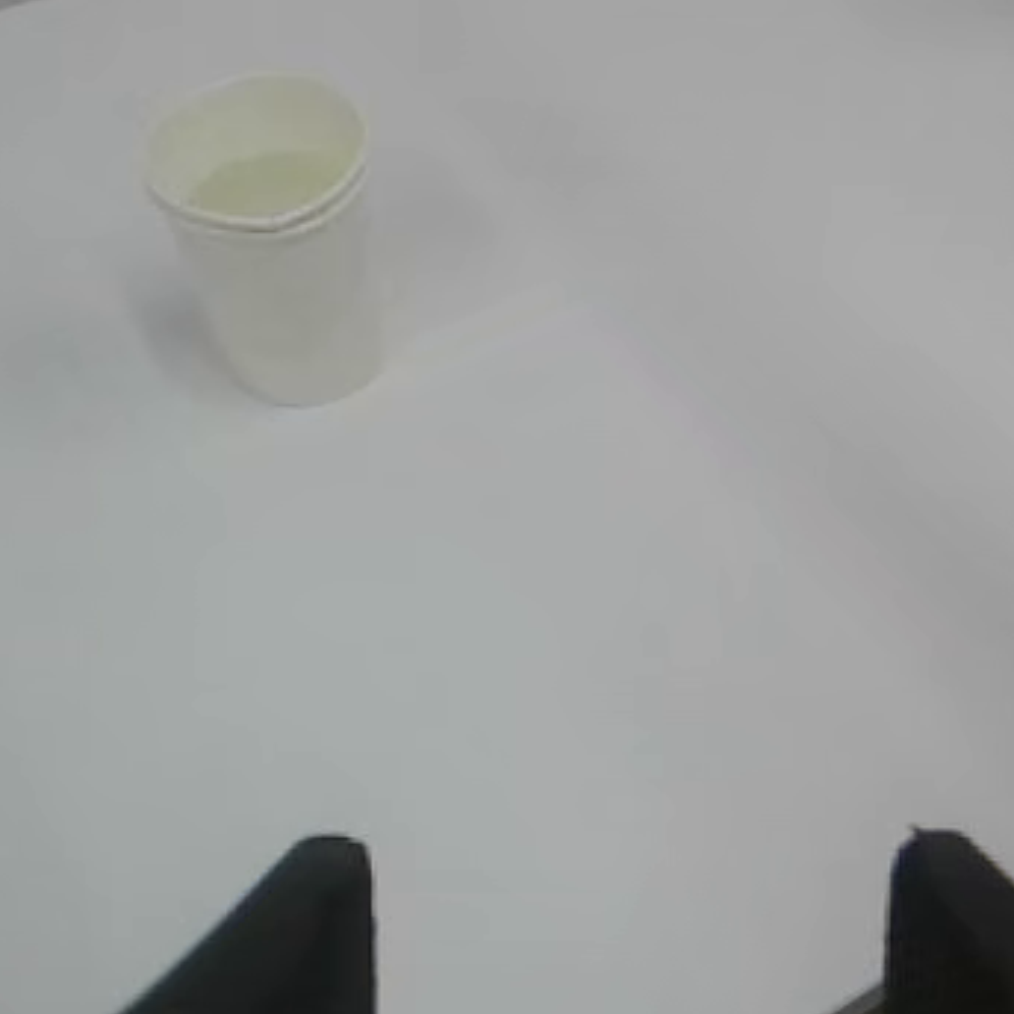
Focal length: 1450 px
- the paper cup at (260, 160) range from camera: 469 millimeters
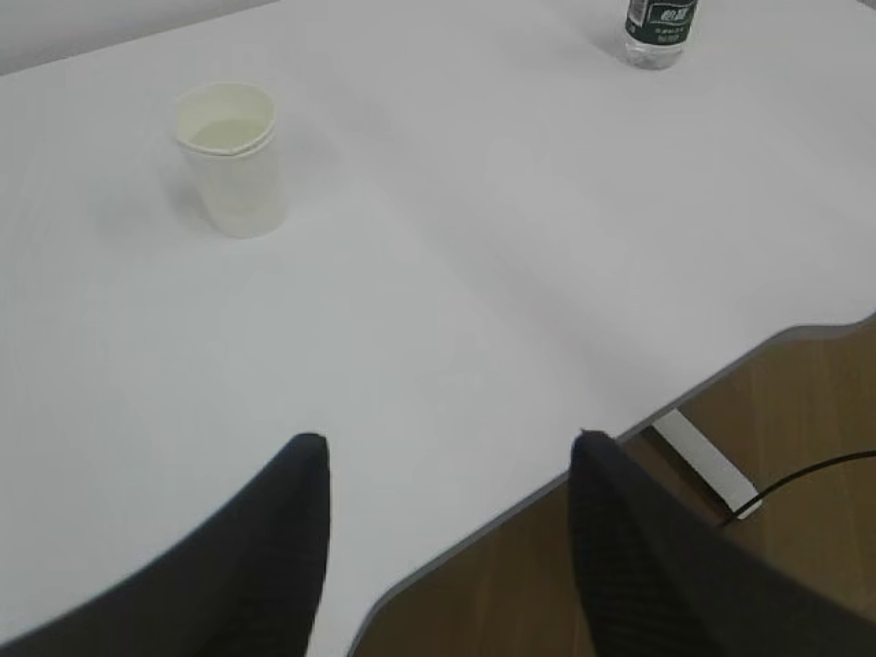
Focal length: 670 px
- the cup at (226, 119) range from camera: 463 millimeters
